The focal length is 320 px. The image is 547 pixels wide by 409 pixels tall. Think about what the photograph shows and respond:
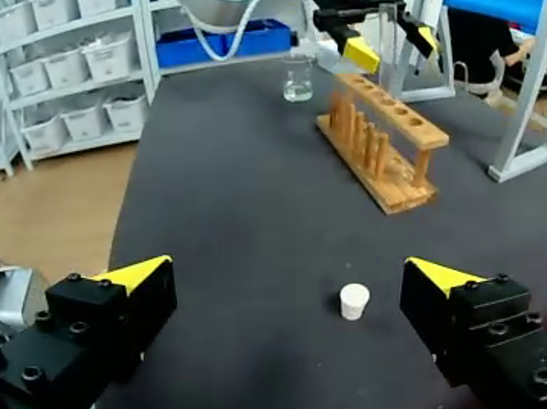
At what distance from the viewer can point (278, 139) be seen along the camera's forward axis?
491 mm

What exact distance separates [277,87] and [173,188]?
1.275 feet

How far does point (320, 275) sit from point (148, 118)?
19.14 inches

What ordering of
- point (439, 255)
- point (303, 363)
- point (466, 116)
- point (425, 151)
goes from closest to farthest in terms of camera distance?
point (303, 363)
point (439, 255)
point (425, 151)
point (466, 116)

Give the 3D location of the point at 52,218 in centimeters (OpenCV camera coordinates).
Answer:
(-127.7, 14.1, 155.8)

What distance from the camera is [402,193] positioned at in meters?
0.34

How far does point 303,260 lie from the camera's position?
0.988ft

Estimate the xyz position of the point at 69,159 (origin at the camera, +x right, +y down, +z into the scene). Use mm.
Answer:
(-1544, -273, 2070)

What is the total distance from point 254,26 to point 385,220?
223.6cm

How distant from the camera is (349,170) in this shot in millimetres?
409

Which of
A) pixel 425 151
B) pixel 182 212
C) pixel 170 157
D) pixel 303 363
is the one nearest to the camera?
pixel 303 363

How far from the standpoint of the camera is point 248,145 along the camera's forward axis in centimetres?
48.1

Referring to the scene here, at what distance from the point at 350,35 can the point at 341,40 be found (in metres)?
0.01

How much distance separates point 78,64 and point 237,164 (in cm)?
185.2

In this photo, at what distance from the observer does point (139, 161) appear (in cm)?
46.6

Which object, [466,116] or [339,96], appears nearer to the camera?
[339,96]

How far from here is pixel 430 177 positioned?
378 mm

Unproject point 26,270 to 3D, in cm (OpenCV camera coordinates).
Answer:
(-80.3, 25.8, 81.5)

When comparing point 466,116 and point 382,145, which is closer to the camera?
point 382,145

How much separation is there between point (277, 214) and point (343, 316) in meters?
0.14

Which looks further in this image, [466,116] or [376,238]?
[466,116]

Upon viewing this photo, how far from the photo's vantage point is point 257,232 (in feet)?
1.10

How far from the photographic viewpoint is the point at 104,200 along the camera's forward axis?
168.1cm
